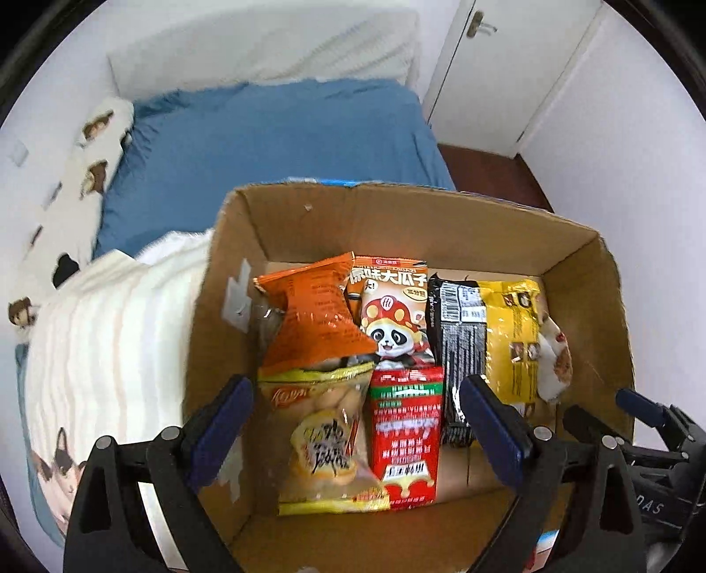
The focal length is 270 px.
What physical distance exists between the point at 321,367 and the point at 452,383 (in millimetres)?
107

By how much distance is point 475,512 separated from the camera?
0.522ft

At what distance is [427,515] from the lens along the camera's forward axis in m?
0.170

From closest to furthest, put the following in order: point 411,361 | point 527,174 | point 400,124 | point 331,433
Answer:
1. point 331,433
2. point 411,361
3. point 400,124
4. point 527,174

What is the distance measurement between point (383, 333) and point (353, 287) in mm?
44

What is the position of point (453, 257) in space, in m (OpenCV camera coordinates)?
(0.095, -0.039, 0.243)

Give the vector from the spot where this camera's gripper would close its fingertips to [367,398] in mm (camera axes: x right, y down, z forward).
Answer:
(11, 44, 72)

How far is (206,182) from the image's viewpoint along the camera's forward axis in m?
0.694

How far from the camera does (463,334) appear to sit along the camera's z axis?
216 millimetres

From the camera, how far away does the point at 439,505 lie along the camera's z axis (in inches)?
7.31

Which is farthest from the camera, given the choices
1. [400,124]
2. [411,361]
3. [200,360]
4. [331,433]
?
[400,124]

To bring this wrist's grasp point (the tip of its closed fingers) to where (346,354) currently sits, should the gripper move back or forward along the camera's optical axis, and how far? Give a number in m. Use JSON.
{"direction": "forward", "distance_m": 0.058}

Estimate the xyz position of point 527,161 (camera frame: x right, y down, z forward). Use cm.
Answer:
(131.7, -103.9, 154.6)

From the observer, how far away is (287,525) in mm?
151

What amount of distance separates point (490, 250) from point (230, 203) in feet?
0.725

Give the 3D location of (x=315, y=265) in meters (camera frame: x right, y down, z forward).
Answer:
(-0.031, -0.027, 0.220)

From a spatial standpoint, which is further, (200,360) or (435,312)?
(435,312)

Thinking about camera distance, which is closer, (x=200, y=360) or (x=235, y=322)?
(x=200, y=360)

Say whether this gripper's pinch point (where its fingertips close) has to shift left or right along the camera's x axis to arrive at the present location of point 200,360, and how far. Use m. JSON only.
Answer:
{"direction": "left", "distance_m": 0.085}

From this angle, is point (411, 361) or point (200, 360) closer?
point (200, 360)

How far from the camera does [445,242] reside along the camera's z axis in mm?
221

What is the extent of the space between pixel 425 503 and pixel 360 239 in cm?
24.1

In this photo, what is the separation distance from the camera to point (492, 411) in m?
0.080

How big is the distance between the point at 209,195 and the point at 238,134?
0.295 meters

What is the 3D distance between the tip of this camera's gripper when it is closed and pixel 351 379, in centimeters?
6.6

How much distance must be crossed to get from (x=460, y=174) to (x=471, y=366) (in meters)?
1.611

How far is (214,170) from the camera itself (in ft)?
2.337
